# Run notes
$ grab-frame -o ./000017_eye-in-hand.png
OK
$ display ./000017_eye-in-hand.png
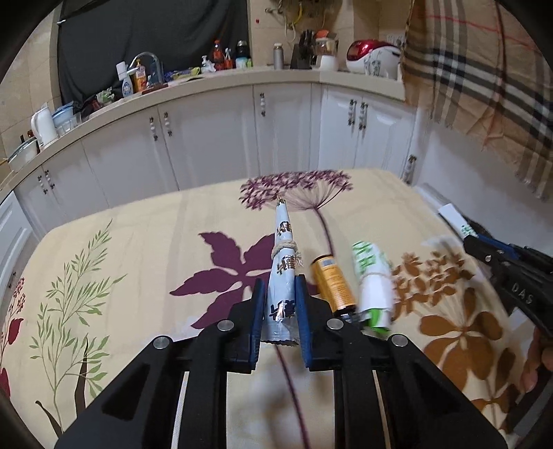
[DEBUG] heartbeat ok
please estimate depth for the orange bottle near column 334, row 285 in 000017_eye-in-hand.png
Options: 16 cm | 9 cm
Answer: 16 cm
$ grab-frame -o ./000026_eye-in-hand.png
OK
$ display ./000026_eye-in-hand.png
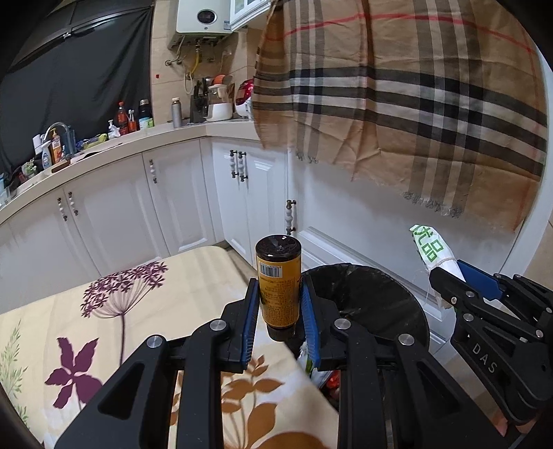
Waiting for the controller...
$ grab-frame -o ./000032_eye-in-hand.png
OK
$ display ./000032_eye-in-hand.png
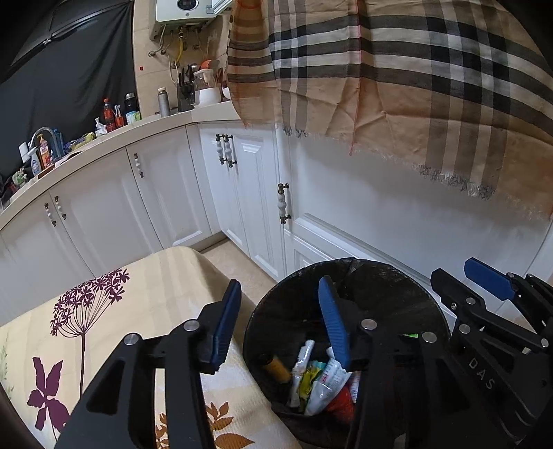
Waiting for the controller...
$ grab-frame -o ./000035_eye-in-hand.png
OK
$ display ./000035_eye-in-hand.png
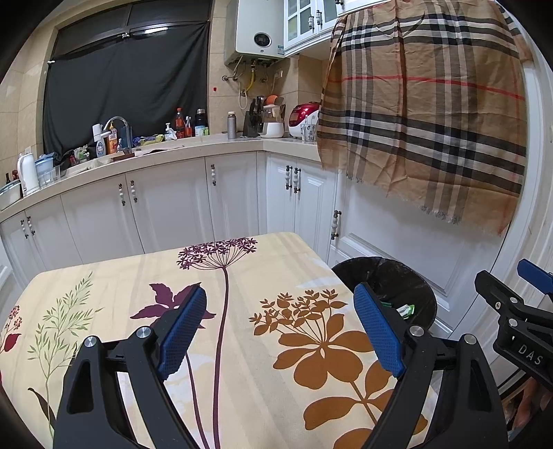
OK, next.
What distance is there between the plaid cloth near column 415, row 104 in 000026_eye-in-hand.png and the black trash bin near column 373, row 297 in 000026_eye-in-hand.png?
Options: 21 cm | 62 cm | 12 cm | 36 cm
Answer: 36 cm
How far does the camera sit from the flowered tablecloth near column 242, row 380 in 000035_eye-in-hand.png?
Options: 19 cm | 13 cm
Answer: 19 cm
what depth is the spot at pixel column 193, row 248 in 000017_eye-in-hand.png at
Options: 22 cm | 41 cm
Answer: 22 cm
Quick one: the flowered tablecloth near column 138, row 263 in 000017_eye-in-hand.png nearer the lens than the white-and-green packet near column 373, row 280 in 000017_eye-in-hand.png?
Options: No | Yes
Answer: No
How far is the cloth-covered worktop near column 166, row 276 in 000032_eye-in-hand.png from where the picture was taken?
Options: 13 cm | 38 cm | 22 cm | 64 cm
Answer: 22 cm
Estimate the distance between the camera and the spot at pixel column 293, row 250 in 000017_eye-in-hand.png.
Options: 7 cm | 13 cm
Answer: 13 cm
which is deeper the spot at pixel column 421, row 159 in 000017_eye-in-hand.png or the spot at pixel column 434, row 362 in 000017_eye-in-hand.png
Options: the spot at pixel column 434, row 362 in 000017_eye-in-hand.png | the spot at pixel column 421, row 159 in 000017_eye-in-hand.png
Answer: the spot at pixel column 421, row 159 in 000017_eye-in-hand.png
